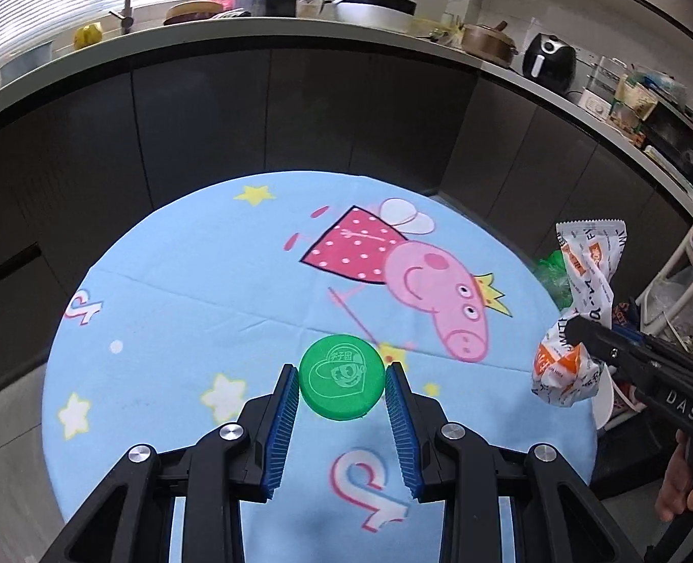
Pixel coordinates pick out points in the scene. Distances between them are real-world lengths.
Query: How far is it from point [239, 233] over to point [565, 190]?
Result: 1321 millimeters
Query: I'd like the distance from the camera to point [186, 308].
Result: 252 millimeters
Query: Could you check if point [479, 324] is closer to the camera than 100 millimeters? Yes or no?
Result: no
Query: How much distance separates the camera from point [111, 196]?
Result: 573 millimeters
Query: Compared with point [239, 233], is point [565, 190] farther from the camera? Yes or no?
Result: yes
Query: Estimate how far from the lens point [501, 404] is.
Result: 233 millimeters
Query: distance camera point [271, 86]
Result: 674 millimeters
